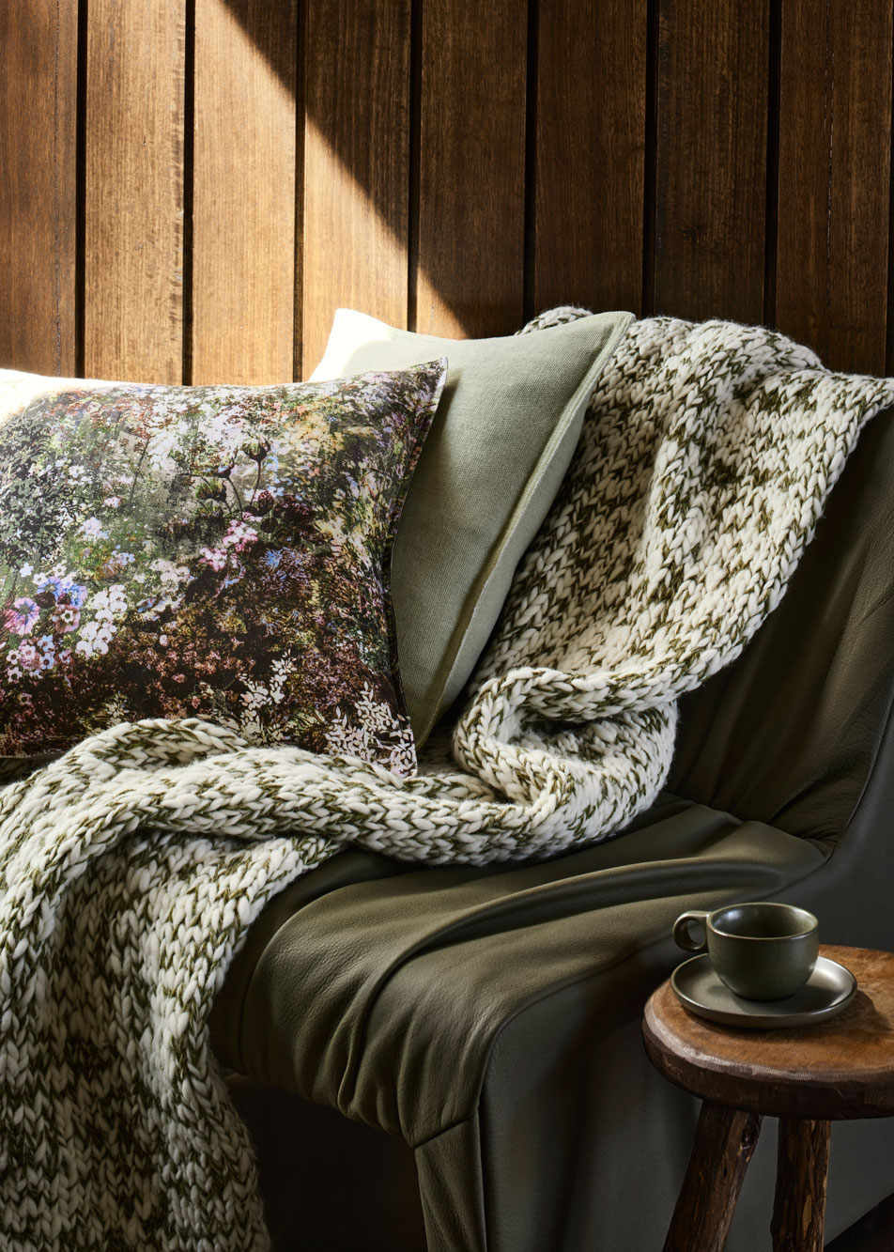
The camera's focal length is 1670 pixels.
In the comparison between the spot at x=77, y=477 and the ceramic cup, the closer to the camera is the ceramic cup.
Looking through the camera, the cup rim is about one hundred forty-three centimetres away.
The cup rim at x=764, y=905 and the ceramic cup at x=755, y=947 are seven centimetres apart.
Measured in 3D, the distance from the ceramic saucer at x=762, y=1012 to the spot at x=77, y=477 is ninety-four centimetres.
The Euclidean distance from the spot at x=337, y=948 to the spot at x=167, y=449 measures sixty-five centimetres.
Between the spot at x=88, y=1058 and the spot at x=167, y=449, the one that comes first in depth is the spot at x=88, y=1058.
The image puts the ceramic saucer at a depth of one hundred thirty-six centimetres.
